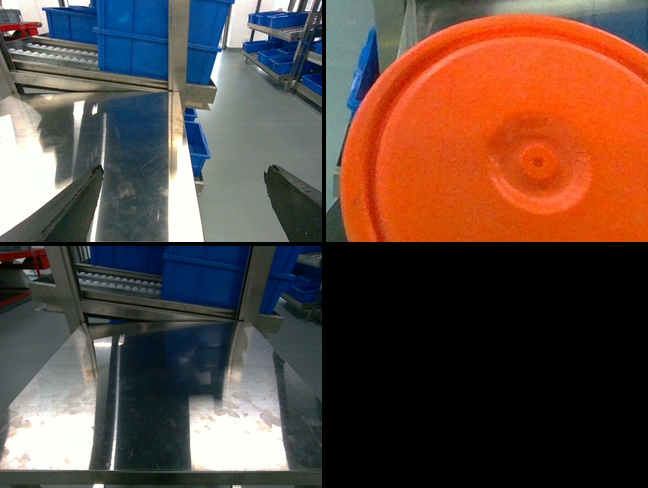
the round orange lid-topped container at (539, 179) observed depth (cm): 7
the point at (527, 224) depth (from camera) (cm): 7
range offset the point at (602, 18) behind the point at (403, 79) (cm): 61
range to the point at (440, 130) (cm): 6
the point at (444, 159) distance from viewpoint (cm): 6
the point at (410, 88) distance from viewpoint (cm): 6
the point at (357, 171) distance from viewpoint (cm): 6
